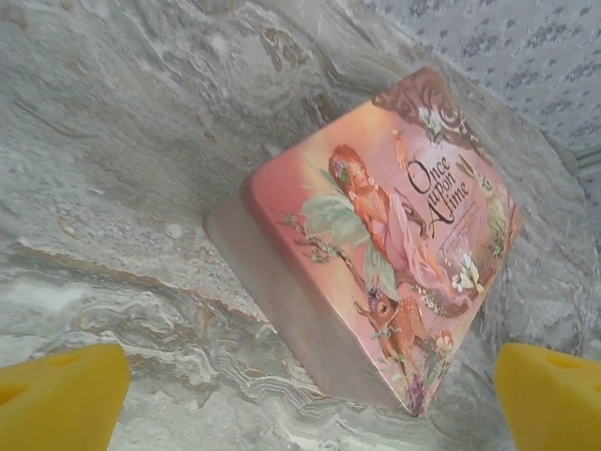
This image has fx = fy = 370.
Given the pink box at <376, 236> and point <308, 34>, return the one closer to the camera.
The pink box at <376, 236>.
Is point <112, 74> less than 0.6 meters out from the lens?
Yes.
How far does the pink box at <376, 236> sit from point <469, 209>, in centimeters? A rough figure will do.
12 centimeters.
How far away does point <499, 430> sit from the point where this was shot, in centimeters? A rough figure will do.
39 centimeters.
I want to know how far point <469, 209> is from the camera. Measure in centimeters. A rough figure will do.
31 centimeters.
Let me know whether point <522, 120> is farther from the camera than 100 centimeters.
No.
